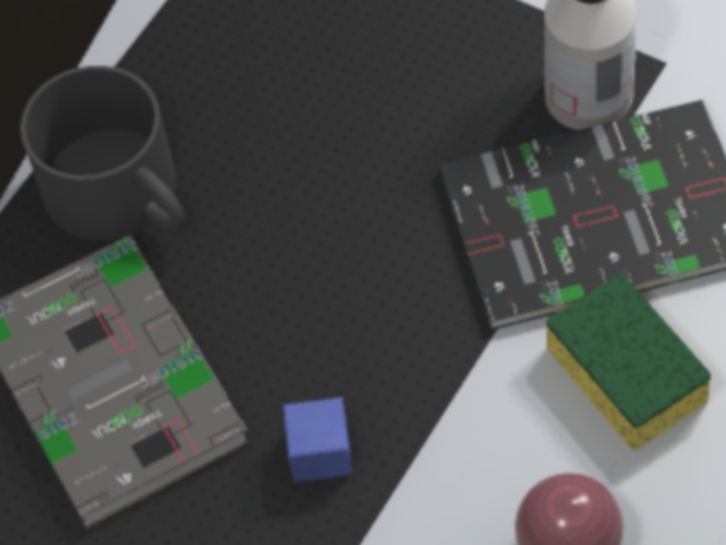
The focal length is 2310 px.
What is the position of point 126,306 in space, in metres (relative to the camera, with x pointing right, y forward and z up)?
(-0.155, 1.527, -0.022)

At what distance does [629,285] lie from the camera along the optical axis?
4.885 feet

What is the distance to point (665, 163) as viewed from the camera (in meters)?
1.562

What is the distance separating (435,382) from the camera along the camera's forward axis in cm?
150.1

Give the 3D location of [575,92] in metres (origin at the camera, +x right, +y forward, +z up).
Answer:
(0.143, 1.560, 0.121)

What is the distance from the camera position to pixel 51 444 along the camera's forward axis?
1478 millimetres

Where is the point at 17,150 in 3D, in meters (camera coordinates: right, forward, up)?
(-0.356, 2.411, 0.126)

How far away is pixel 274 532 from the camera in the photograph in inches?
57.26

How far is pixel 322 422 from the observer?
145.0 centimetres

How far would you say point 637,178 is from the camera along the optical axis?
5.111 feet

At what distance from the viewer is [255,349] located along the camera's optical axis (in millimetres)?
1524

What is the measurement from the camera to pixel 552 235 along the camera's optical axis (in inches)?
60.60
